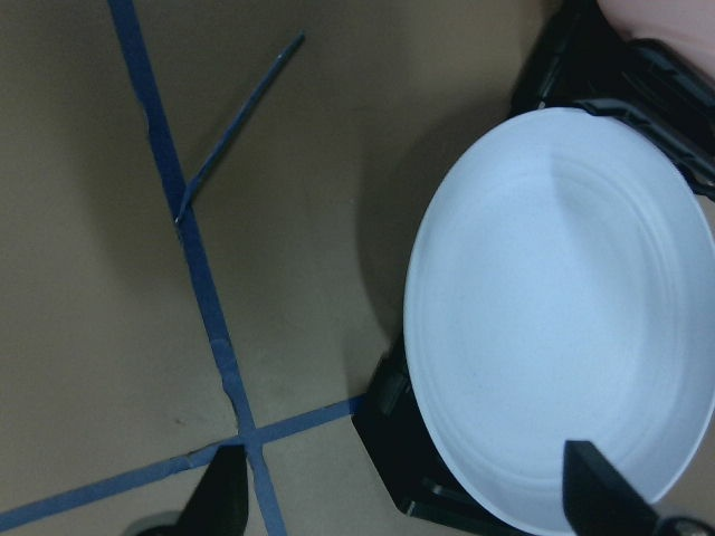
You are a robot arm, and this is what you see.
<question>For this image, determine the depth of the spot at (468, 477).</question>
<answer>21.5 centimeters.</answer>
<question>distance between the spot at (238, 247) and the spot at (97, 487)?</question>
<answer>13.8 centimeters.</answer>
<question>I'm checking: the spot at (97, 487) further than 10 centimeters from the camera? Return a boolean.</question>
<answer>True</answer>
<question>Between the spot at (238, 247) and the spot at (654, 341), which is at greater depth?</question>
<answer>The spot at (654, 341).</answer>
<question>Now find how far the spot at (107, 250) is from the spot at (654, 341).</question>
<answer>28.9 centimeters.</answer>
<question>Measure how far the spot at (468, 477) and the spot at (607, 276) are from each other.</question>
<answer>14.7 centimeters.</answer>
